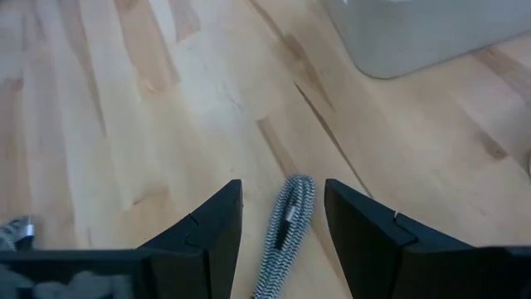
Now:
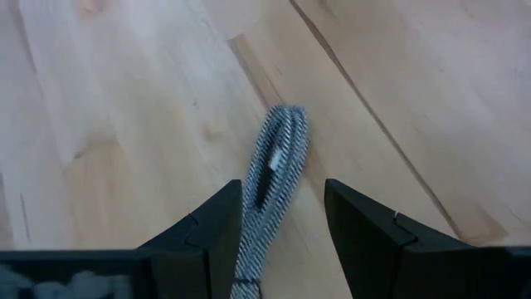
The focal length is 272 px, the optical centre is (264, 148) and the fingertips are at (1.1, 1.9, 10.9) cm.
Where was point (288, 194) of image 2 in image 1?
[299, 240]
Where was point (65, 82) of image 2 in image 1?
[129, 145]
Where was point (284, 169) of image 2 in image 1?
[296, 221]
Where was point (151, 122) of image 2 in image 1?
[196, 180]
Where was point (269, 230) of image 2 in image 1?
[285, 266]
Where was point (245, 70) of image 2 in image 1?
[269, 145]
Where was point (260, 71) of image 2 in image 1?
[280, 147]
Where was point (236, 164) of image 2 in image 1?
[261, 216]
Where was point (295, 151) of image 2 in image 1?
[305, 209]
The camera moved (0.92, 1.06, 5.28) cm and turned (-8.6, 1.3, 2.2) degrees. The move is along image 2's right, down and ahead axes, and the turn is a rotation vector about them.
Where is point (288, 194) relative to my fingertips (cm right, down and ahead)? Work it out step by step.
Match in image 1: (299, 240)
Lens distortion: small
With the camera's turn undone = (299, 240) rotated by (8.6, -1.3, -2.2) degrees = (294, 195)
Parallax in x = 294 - 288 = 6 px, too small to triangulate
Depth ≈ 12.4 cm
Right of the camera = (x - centre x) * depth / focal length = (288 - 264) * 12.4 / 272 = 1.1 cm
Down from the camera = (y - centre y) * depth / focal length = (194 - 148) * 12.4 / 272 = 2.1 cm
Offset = (right, down, depth) - fingertips = (1.1, 2.1, 12.4) - (1.1, 1.9, 10.9) = (0.0, 0.2, 1.5) cm
Is that point where the fingertips would close? maybe
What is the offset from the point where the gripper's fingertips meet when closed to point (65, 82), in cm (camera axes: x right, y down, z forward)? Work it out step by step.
Match in image 1: (129, 145)
Lens distortion: small
With the camera's turn undone = (129, 145) rotated by (8.6, -1.3, -2.2) degrees = (119, 109)
Parallax in x = 119 - 65 = 54 px
Pixels from centre = 119 - 264 = -145 px
Depth = (focal length * move right - pixels from centre * move ahead) / parallax = (272 * 0.92 - (-145) * 5.28) / 54 = (250.24 - (-765.6)) / 54 = 1015.84 / 54 = 18.8 cm
Right of the camera ≈ -13.9 cm
Down from the camera ≈ -4.6 cm
Offset = (right, down, depth) - fingertips = (-13.9, -4.6, 18.8) - (1.1, 1.9, 10.9) = (-15.0, -6.5, 7.9) cm
Is that point where the fingertips would close? no
